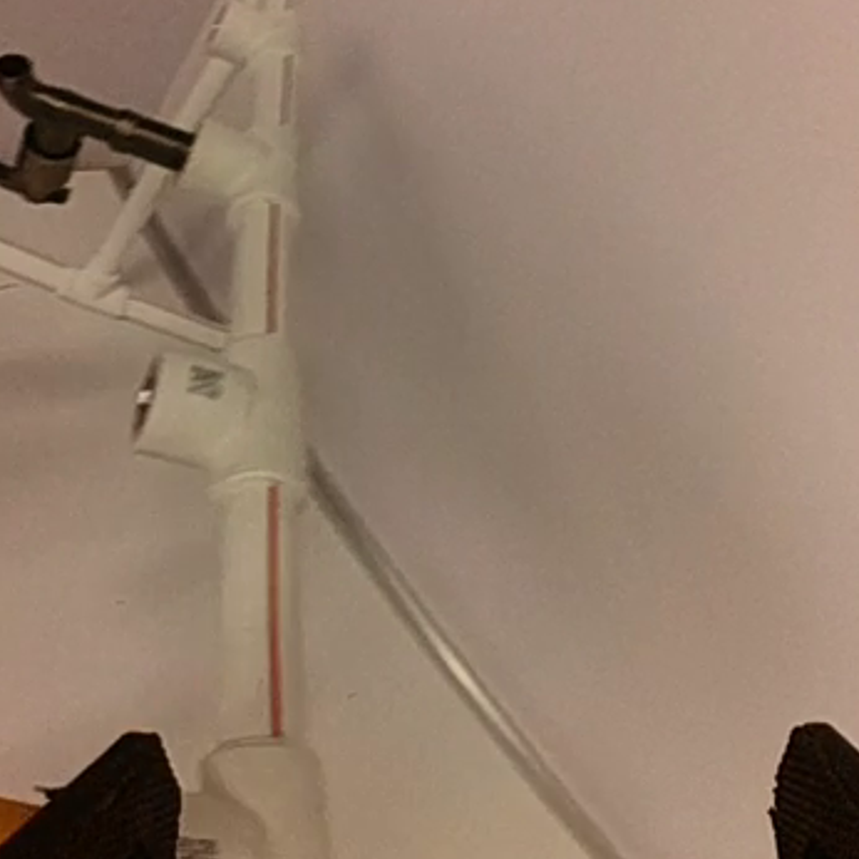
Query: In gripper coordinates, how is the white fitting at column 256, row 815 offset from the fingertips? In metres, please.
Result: 0.056 metres to the left, then 0.094 metres down, then 0.050 metres forward
